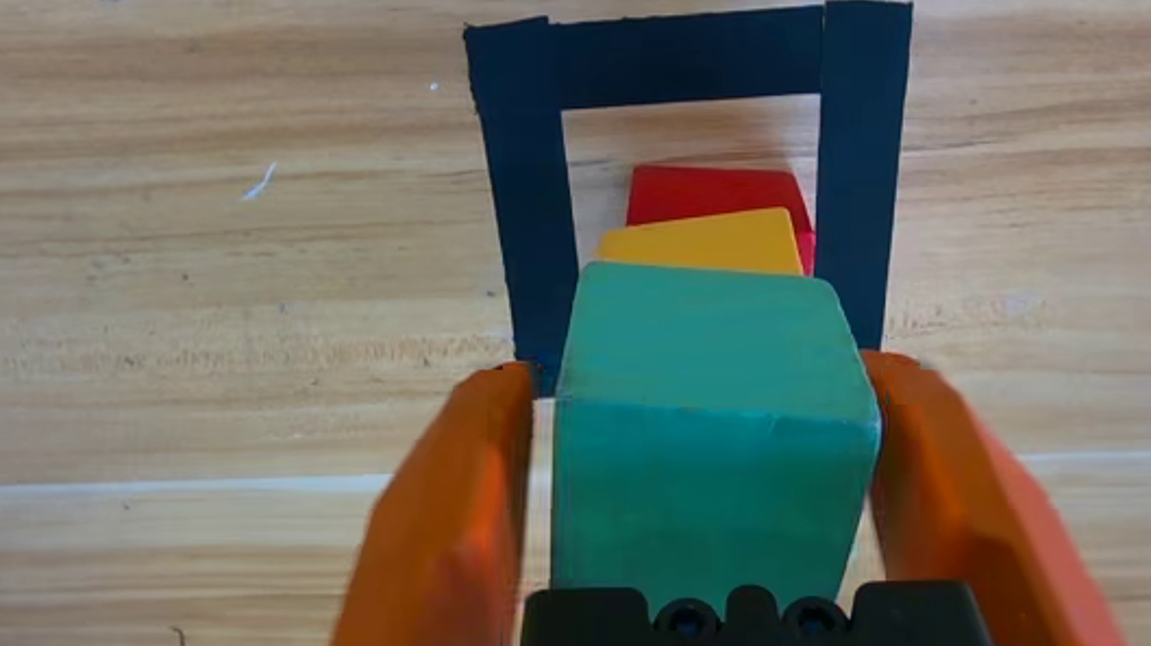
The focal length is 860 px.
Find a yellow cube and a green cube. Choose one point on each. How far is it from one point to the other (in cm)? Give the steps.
Yellow cube: at (756, 242), depth ≈ 16.3 cm
Green cube: at (716, 410), depth ≈ 10.8 cm
Difference across the image ≈ 3.0 cm
Depth difference = 16.3 - 10.8 = 5.5 cm
Distance = sqrt(difference across the image^2 + depth difference^2) = sqrt(3.0^2 + 5.5^2) = 6.3 cm
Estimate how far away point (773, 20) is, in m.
0.195
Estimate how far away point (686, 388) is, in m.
0.111
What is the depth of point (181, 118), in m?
0.210
